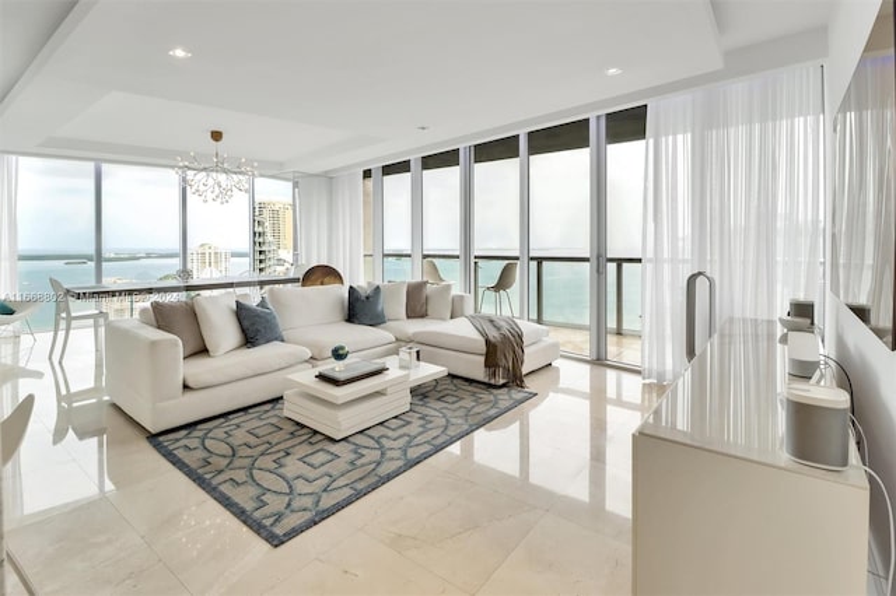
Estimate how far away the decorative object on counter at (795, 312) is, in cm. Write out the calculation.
Opposite edges: (780, 317), (814, 317)
Physical span ≈ 20.0 cm
Span in the image = 814 - 780 = 34 px
Focal length ≈ 470 px
Depth = focal length * physical span / span in the image = 470 * 20.0 / 34 = 276.5 cm
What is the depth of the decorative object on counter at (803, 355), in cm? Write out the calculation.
Opposite edges: (803, 331), (803, 378)
Physical span ≈ 18.5 cm
Span in the image = 378 - 331 = 47 px
Depth = focal length * physical span / span in the image = 470 * 18.5 / 47 = 185.0 cm
